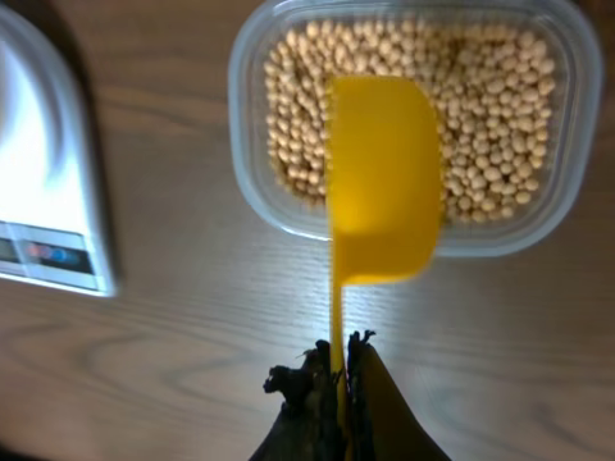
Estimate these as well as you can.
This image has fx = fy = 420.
Q: the spot at [560, 325] vs the spot at [378, 220], which is further away
A: The spot at [560, 325]
Q: does the camera sit more than 40 centimetres from the spot at [509, 68]
Answer yes or no.
A: No
Q: Depth reading at the spot at [497, 389] (cm)? Say it as you would aloud.
A: Thirty centimetres
Q: Who's closer to the camera, the spot at [488, 151] or the spot at [168, 71]?
A: The spot at [488, 151]
